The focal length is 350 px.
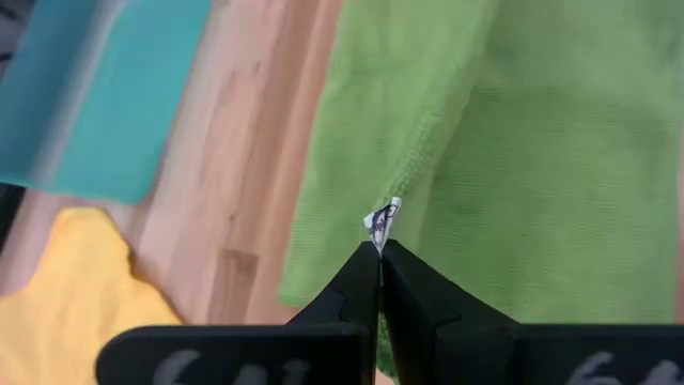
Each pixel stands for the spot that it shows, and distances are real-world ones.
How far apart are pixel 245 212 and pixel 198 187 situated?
2.31 inches

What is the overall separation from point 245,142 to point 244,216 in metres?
0.064

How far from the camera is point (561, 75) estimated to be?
0.650 ft

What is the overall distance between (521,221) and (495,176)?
0.094 feet

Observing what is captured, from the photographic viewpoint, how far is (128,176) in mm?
335

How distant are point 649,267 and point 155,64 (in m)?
0.444

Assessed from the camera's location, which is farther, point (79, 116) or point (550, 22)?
point (79, 116)

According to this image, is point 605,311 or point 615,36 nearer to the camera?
point 605,311

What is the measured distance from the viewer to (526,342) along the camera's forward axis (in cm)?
3.5

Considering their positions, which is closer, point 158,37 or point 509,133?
point 509,133

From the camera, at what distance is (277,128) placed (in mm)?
276

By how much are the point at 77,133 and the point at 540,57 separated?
467 mm

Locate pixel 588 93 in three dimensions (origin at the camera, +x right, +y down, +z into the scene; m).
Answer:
(0.135, -0.057, 0.190)

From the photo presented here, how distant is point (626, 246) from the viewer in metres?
0.165

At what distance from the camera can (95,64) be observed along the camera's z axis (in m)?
0.415

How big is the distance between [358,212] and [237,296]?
10.8 centimetres

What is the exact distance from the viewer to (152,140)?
1.080ft

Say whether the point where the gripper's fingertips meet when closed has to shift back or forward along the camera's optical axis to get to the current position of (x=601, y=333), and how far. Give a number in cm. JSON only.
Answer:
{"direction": "back", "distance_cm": 7.5}

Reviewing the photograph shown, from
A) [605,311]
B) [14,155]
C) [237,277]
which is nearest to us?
[605,311]

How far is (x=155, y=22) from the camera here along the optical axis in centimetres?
39.8

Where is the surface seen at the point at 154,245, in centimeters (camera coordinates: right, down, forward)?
(-16.4, 4.2, 29.5)

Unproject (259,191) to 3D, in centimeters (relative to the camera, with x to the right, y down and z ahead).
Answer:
(-6.6, -0.3, 26.6)

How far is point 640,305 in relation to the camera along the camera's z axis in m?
0.158

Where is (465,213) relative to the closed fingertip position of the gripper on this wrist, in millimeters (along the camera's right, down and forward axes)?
(58, -9, 86)

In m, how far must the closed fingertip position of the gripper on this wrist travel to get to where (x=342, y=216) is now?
0.116

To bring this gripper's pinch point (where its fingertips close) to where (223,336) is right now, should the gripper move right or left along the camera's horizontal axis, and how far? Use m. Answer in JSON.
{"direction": "left", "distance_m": 0.022}

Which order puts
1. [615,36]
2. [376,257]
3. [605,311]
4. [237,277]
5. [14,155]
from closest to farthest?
1. [376,257]
2. [605,311]
3. [615,36]
4. [237,277]
5. [14,155]
